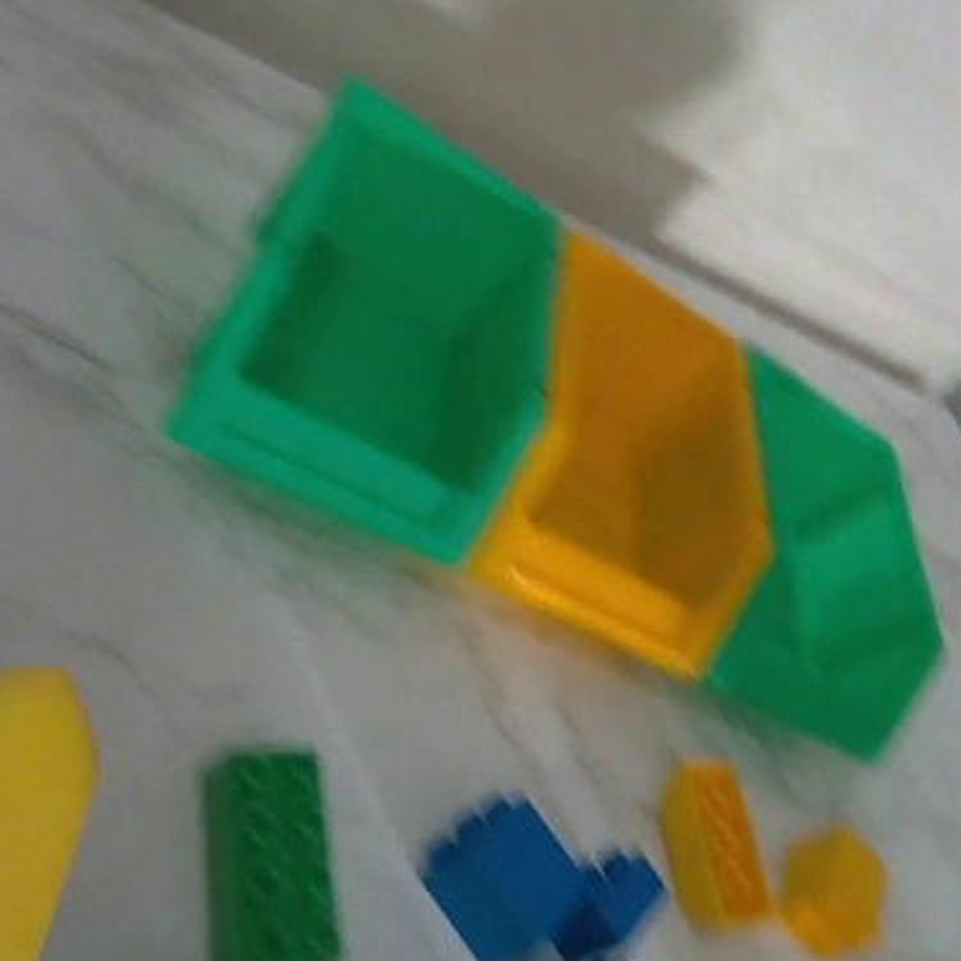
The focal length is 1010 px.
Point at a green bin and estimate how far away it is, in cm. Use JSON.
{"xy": [370, 375], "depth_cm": 45.0}
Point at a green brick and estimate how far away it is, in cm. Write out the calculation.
Pixel: (272, 926)
Edges: (208, 875), (330, 860)
Size in pixels = sqrt((330 - 208)**2 + (875 - 860)**2) = 123 px
True size ~ 3.5 cm
Depth = focal length * true size / size in pixels = 1010 * 3.5 / 123 = 28.7 cm
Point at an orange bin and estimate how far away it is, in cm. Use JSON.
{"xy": [631, 534], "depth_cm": 50.4}
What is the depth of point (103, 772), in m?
0.290
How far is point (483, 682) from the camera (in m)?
0.398
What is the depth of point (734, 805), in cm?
41.8
